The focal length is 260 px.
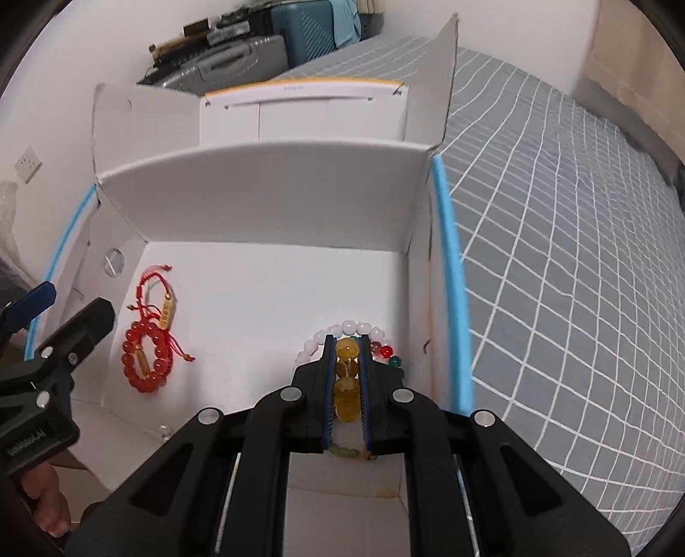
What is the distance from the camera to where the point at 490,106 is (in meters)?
0.491

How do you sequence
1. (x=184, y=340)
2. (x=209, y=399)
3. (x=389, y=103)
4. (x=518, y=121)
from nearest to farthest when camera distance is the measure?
(x=209, y=399)
(x=184, y=340)
(x=389, y=103)
(x=518, y=121)

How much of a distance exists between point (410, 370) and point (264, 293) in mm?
145

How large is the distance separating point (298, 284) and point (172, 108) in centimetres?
33.8

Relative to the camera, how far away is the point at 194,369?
0.657 ft

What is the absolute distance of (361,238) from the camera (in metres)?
0.240

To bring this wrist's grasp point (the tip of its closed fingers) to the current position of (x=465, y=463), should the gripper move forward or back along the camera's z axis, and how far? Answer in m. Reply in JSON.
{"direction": "back", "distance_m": 0.072}

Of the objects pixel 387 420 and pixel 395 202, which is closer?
pixel 387 420

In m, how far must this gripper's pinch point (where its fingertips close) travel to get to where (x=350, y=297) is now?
0.105

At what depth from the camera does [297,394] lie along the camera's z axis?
0.240 ft

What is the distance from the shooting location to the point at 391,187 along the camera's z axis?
182mm

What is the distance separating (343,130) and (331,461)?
0.401m

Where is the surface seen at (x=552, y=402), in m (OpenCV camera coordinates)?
(0.191, 0.116, 0.174)

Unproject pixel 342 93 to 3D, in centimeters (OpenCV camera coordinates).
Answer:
(-1.1, -27.4, 32.0)

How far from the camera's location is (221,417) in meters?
0.062

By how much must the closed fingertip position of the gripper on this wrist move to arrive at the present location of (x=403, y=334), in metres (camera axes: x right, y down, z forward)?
(0.043, 0.010, 0.086)

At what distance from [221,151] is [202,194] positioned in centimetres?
5.7

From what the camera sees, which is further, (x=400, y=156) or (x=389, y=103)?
(x=389, y=103)

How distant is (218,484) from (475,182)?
0.398 meters

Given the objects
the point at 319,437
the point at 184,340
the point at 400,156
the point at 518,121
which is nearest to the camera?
the point at 319,437

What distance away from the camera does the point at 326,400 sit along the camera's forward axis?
0.246 ft

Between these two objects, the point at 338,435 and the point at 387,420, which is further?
the point at 338,435

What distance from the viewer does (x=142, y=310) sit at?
213mm

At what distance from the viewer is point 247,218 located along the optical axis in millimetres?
227

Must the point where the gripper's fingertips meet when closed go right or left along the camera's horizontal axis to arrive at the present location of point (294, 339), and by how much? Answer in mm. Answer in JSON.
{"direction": "left", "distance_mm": 47}

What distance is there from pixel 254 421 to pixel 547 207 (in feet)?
1.426

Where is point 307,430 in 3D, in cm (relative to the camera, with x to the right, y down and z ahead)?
(-1.2, 4.2, 6.4)
